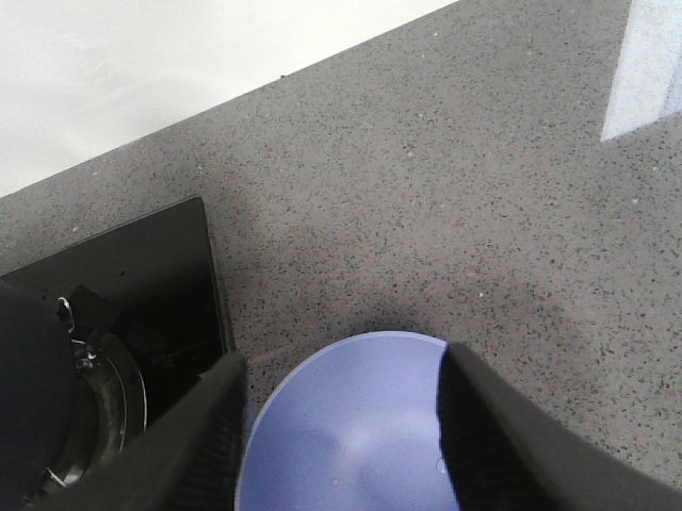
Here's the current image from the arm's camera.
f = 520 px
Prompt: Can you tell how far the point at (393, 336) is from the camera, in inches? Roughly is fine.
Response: Its depth is about 11 in.

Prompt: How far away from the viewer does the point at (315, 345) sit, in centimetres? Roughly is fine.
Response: It's about 37 cm away.

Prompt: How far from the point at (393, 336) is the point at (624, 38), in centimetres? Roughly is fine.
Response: 34 cm

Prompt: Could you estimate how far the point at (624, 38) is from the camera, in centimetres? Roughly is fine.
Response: 43 cm from the camera.

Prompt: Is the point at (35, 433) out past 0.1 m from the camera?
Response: yes

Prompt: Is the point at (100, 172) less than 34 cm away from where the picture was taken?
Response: no

